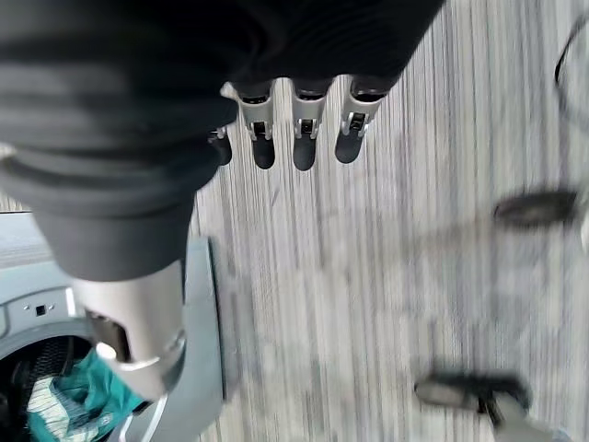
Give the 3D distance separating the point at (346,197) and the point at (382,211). 7.9 cm
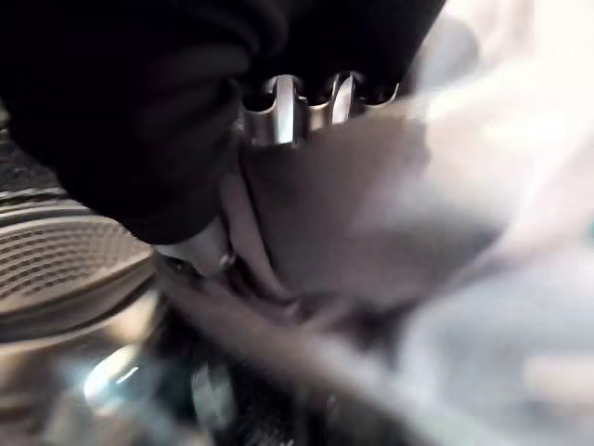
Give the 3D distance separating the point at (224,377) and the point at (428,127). 12.3 cm
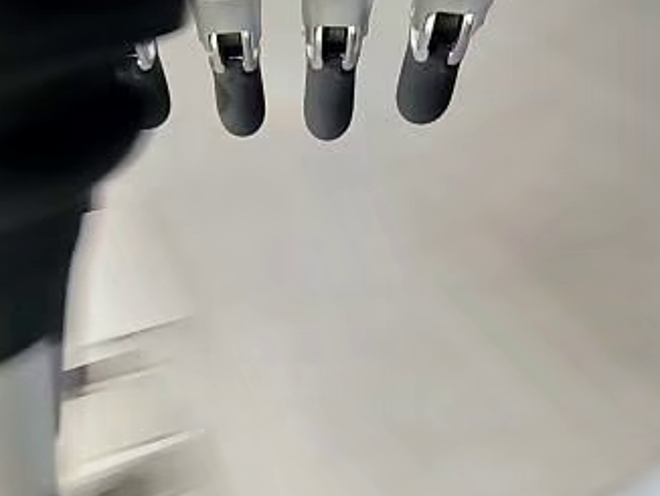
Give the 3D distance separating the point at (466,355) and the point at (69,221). 78.0 cm
